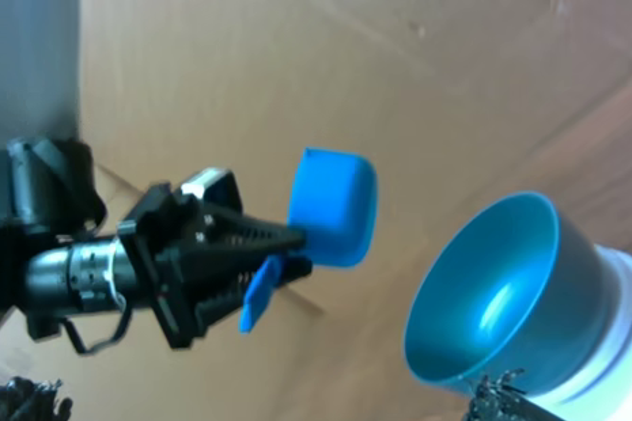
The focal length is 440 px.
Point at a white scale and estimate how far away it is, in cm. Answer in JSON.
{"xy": [619, 394], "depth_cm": 26.5}
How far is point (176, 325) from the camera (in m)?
0.275
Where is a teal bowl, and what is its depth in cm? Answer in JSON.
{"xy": [510, 304], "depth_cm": 37.9}
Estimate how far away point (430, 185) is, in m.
0.704
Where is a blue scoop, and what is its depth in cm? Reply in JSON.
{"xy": [332, 204], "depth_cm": 30.4}
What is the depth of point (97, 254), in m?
0.278
